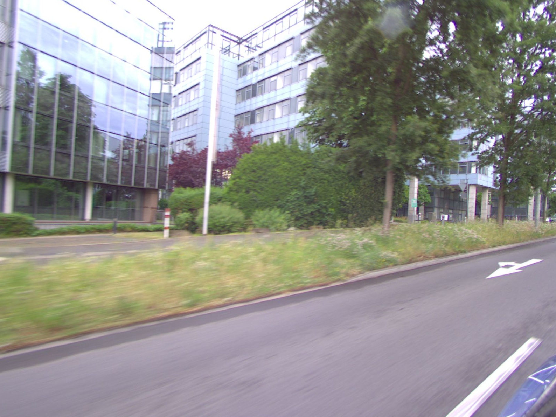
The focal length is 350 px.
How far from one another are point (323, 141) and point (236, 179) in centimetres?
762

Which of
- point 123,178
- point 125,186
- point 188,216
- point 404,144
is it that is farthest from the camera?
point 125,186

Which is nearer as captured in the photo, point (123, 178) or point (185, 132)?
point (123, 178)

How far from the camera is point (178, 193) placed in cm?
2113

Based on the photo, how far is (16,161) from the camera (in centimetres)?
1937

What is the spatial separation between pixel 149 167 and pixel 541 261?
1014 inches

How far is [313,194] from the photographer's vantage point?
1829 cm

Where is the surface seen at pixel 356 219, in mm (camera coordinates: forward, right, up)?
(20515, 4556, -594)

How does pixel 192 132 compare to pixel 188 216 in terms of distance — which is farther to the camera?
pixel 192 132

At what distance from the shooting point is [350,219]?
65.6 feet

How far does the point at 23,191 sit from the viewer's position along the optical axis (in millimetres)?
21704

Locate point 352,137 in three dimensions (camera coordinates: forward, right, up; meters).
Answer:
(12.82, 2.70, 2.51)

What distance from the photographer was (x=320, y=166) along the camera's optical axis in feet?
61.2

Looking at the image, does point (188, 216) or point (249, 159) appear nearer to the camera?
point (188, 216)

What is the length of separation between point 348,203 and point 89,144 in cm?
1775

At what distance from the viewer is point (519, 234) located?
56.2 feet

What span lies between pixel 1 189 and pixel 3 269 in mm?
19600

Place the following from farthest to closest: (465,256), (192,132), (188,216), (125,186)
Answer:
(192,132) > (125,186) > (188,216) > (465,256)

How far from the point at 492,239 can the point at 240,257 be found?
37.3ft

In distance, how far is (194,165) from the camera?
2786 cm

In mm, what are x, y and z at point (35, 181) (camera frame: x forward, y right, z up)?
(26396, -19104, 2076)

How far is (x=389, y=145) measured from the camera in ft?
34.7

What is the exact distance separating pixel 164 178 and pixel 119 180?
16.1ft
